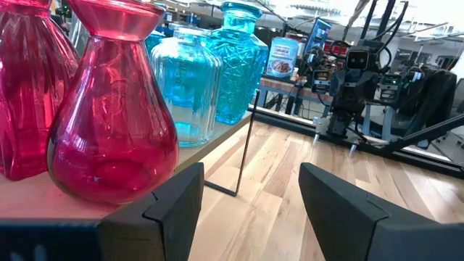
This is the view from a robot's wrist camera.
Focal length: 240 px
For the fingers to line up with the red vase @ (39, 61), the hand should shift 116 millimetres to the left.
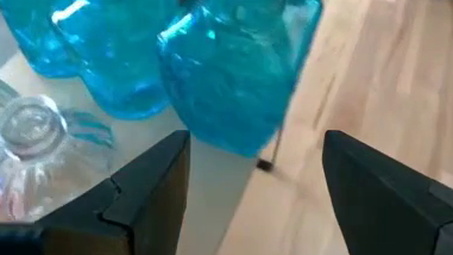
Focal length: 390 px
For the fingers to line up with the teal-blue vase @ (114, 17), the hand should shift 69 millimetres to the left.
